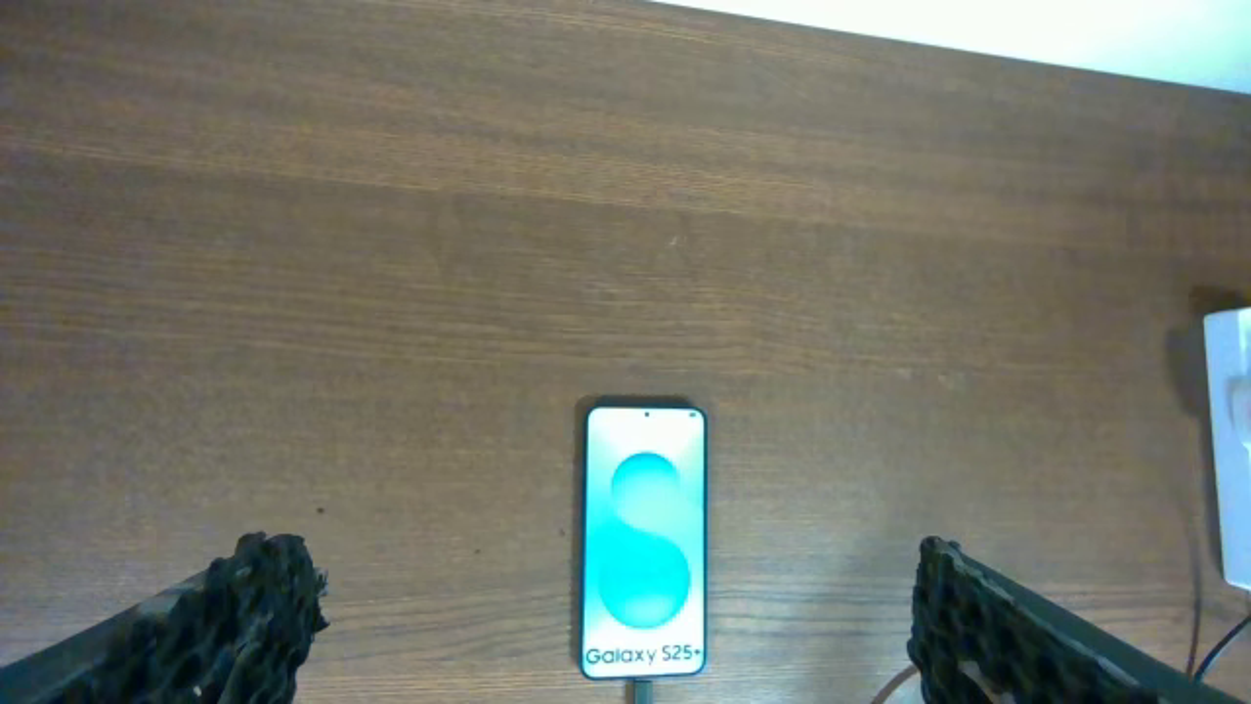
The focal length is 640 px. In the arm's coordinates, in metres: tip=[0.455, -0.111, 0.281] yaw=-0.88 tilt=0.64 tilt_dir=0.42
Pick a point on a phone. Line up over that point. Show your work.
Phone: at (646, 525)
Going straight down, the gripper lands at: (529, 486)
Error right in the picture ≈ 0.069 m
Error up in the picture ≈ -0.022 m
Picture right, in the arm's axes = (cos(yaw), sin(yaw)) = (cos(-0.88), sin(-0.88)) = (0.637, -0.771)
Picture up, in the arm's axes = (-sin(yaw), cos(yaw)) = (0.771, 0.637)
Move = error right · picture right + error up · picture up = 0.069 · (0.637, -0.771) + (-0.022) · (0.771, 0.637) = (0.027, -0.067) m
New position = tip + move = (0.455, -0.111) + (0.027, -0.067) = (0.482, -0.178) m
Length of the move = √(0.027² + (-0.067)²) = 0.072 m
Already lined up (within 0.02 m)? 0.072 ≥ 0.02, so no
